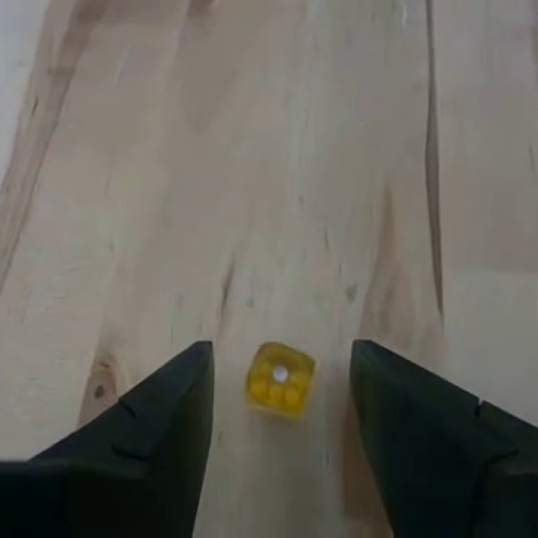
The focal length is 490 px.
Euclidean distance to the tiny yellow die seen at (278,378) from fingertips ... 0.2 inches.
